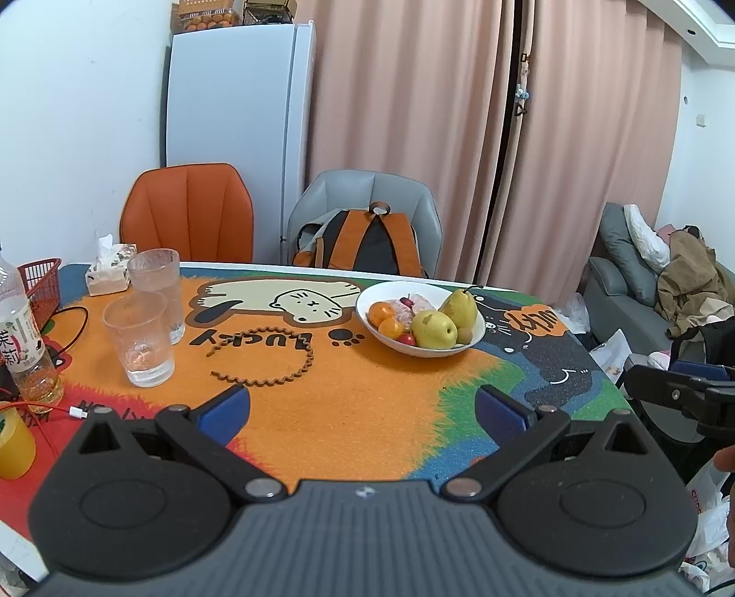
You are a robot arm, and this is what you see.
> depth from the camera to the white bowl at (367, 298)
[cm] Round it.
56
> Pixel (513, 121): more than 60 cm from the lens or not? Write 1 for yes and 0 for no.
1
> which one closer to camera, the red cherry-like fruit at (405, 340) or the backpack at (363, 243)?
red cherry-like fruit
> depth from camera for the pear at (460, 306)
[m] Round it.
0.49
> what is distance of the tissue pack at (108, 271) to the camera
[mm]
514
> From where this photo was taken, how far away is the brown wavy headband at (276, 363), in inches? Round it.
18
